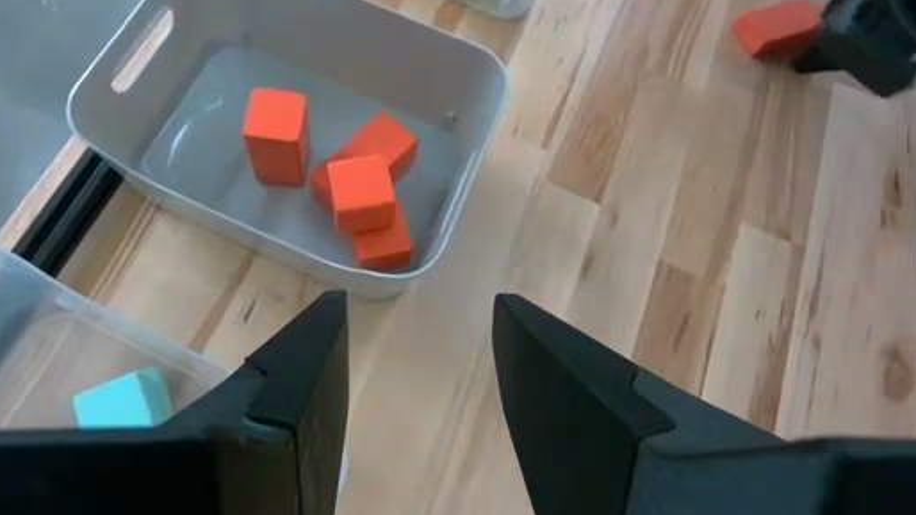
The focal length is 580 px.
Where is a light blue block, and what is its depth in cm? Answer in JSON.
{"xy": [129, 401], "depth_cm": 25.7}
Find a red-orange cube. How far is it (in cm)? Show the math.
Location: (277, 130)
Edge pixels: (242, 134), (306, 138)
Size in pixels = sqrt((306 - 242)**2 + (138 - 134)**2) = 64 px
Actual size ~ 3.3 cm
Depth = focal length * actual size / size in pixels = 580 * 3.3 / 64 = 29.9 cm
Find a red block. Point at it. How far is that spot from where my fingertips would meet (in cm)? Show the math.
Where the fingertips would meet: at (438, 323), depth ~ 11.0 cm
Red block: at (776, 29), depth ~ 41.2 cm
Forward = object depth - fingertip depth = 41.2 - 11.0 = 30.2 cm
Right of the fingertips ~ 27.1 cm
Down from the fingertips ~ -15.8 cm
Distance = sqrt(forward**2 + right**2 + down**2) = sqrt(30.2**2 + 27.1**2 + (-15.8)**2) = 43.5 cm
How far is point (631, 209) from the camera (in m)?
0.364
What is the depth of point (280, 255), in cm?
31.4
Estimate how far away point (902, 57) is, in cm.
32.9
